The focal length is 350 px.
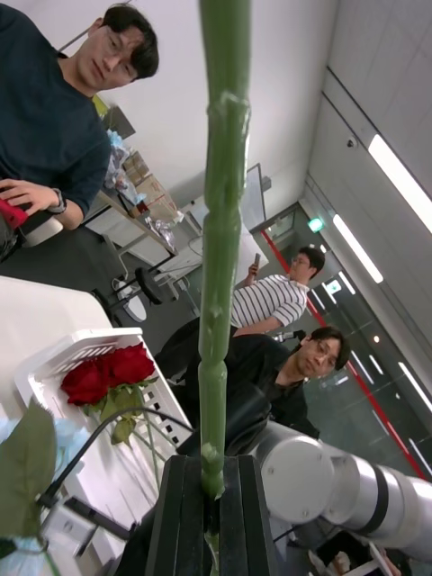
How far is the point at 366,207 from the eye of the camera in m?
4.255

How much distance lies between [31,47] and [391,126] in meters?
3.026

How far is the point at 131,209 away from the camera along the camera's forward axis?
7.379 feet

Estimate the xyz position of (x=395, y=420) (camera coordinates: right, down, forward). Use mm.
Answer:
(2589, 1897, 4993)

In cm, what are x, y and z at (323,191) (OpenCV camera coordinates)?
(157.9, -139.9, 508.0)

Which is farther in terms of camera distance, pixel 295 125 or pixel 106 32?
pixel 295 125

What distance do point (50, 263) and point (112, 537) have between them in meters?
2.386

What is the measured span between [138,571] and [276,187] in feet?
16.839

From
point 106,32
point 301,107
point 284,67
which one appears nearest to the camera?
point 106,32

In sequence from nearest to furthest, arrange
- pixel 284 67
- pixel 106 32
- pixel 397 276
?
pixel 106 32 → pixel 284 67 → pixel 397 276

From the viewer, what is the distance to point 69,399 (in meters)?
0.562

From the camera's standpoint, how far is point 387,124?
3069 mm

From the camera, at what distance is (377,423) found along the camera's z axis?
4.903 metres

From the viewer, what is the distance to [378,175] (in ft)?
12.011

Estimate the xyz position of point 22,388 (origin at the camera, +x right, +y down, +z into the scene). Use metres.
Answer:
(-0.258, 0.135, 0.472)

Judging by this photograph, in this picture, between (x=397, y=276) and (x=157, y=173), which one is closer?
(x=157, y=173)

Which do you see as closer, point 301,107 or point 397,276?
point 301,107

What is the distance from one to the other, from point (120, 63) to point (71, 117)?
0.204 meters

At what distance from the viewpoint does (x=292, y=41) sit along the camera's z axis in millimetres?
2848

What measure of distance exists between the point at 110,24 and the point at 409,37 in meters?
2.419

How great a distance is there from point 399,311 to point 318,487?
17.586ft

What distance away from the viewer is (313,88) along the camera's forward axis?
3537 mm

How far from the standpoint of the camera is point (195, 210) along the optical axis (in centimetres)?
391.2
